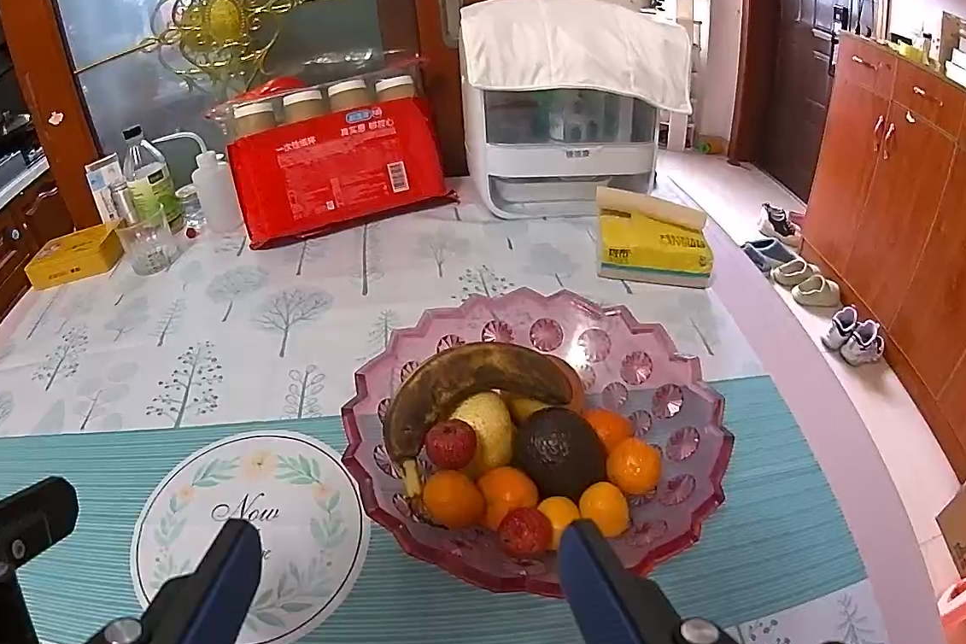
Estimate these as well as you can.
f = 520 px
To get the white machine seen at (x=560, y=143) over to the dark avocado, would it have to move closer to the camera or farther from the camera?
Closer

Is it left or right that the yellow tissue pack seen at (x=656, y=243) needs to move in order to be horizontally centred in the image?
Left

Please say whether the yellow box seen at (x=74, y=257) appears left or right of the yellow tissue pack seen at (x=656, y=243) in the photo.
Left

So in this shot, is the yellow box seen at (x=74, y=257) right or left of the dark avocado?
Left

